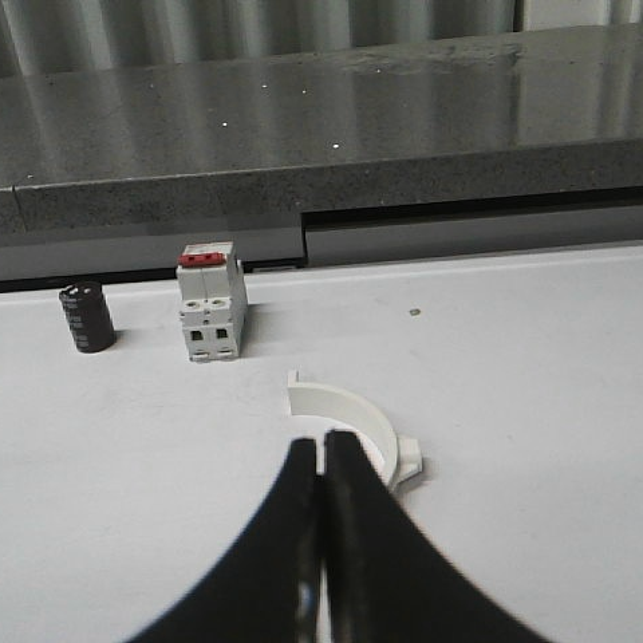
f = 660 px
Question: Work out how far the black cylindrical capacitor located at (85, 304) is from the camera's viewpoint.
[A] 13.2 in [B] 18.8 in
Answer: B

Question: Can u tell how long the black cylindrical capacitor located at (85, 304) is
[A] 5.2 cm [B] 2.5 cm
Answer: A

